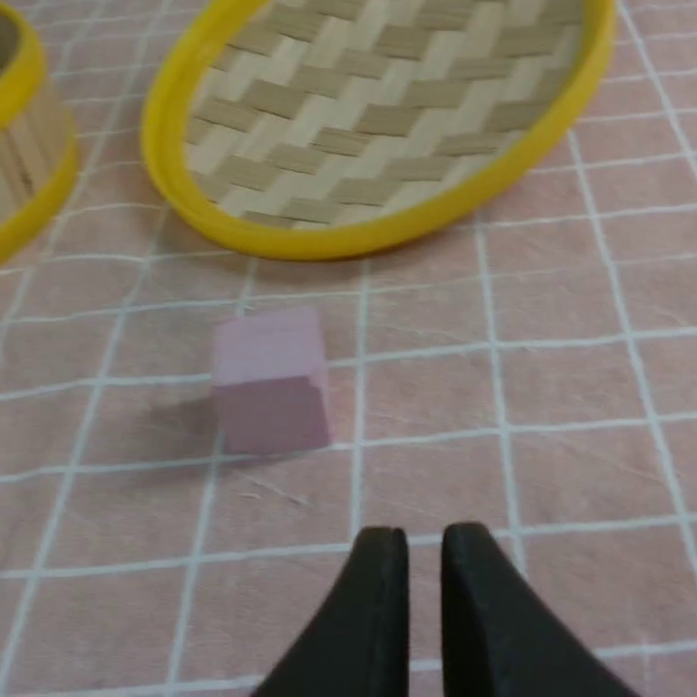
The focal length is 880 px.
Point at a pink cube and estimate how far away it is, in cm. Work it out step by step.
Location: (268, 369)
Endpoints: (262, 313), (279, 452)
Span in the image = √((279 − 262)² + (452 − 313)²) = 140 px
Physical span ≈ 4.6 cm
Distance = focal length × physical span / span in the image = 880 × 4.6 / 140 = 28.9 cm
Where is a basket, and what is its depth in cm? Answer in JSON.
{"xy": [353, 114], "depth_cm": 42.7}
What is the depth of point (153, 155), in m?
0.416
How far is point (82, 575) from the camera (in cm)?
26.6
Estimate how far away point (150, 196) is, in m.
0.423
